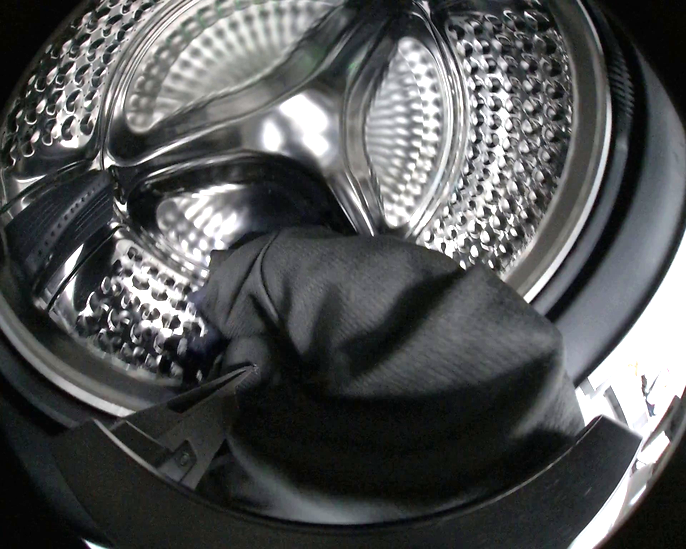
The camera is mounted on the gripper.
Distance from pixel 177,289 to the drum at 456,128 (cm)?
45.2

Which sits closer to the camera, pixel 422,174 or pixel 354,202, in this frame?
pixel 354,202

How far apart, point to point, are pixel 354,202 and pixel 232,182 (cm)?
15.1

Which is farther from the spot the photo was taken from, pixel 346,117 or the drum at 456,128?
drum at 456,128

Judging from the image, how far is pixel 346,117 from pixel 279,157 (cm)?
8.3

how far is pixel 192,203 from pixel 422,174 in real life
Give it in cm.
35.8

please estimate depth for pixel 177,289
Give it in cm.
19.2

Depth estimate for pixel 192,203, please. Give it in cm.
18.1

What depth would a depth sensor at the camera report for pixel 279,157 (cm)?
16.9

